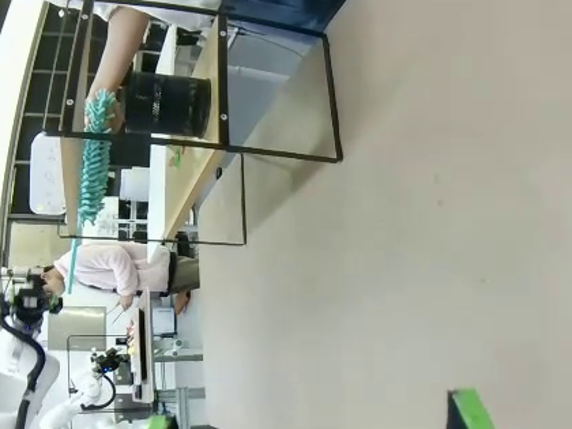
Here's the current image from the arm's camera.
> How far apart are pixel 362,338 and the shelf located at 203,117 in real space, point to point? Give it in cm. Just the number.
34.6
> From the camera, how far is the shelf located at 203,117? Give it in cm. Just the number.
63.6
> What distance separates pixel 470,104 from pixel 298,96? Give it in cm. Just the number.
39.5
